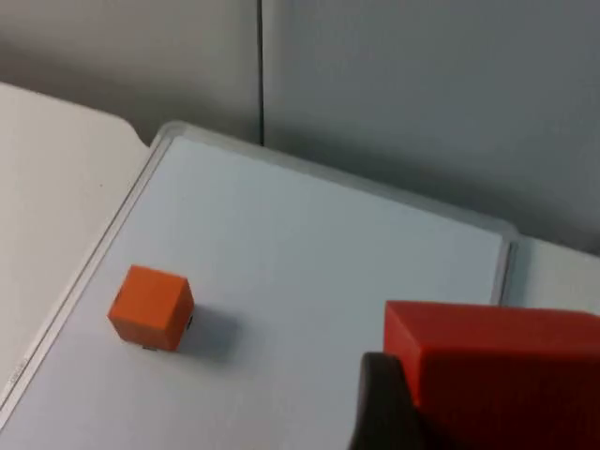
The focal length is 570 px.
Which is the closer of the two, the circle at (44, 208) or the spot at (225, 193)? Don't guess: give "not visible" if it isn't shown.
not visible
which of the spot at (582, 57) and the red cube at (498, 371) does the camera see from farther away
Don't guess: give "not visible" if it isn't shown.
the spot at (582, 57)
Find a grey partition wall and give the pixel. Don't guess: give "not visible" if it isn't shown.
(422, 93)
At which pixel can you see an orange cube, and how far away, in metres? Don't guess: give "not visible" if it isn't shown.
(150, 307), 0.472m
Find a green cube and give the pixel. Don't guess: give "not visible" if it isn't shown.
not visible
